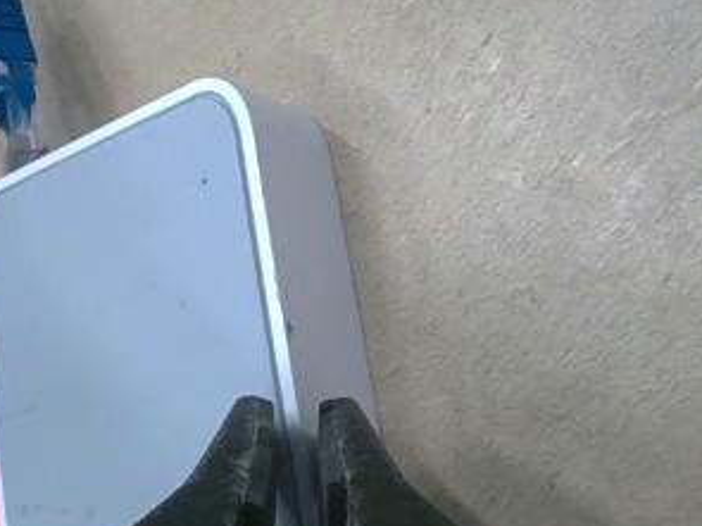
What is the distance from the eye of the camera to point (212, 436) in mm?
155

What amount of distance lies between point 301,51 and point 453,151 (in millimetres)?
37

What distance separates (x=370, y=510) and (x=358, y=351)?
0.176ft

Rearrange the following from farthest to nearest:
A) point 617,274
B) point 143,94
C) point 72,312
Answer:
point 143,94 > point 72,312 > point 617,274

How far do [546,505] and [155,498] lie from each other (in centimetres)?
6.0

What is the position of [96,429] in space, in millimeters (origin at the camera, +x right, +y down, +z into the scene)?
(-42, 27, 168)

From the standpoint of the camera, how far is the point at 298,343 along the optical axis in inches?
5.88

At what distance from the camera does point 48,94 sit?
22.2 centimetres

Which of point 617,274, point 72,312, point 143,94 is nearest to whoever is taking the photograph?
point 617,274

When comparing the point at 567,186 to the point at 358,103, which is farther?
the point at 358,103

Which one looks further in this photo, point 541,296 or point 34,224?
point 34,224

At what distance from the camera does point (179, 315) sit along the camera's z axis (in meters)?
0.159

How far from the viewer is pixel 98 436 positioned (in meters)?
0.167

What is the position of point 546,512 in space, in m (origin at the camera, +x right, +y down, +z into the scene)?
(0.028, 0.036, 0.150)

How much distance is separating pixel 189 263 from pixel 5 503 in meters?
0.058

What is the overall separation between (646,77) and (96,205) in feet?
0.290

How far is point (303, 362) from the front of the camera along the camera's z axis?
150 millimetres

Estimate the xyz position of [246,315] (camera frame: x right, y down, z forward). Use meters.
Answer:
(-0.016, 0.008, 0.152)

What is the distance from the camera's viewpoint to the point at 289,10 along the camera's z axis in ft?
0.616

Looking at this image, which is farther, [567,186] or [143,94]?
[143,94]

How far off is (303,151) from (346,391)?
0.039 meters

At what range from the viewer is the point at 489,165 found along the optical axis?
162 mm

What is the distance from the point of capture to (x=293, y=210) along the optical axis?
6.21 inches
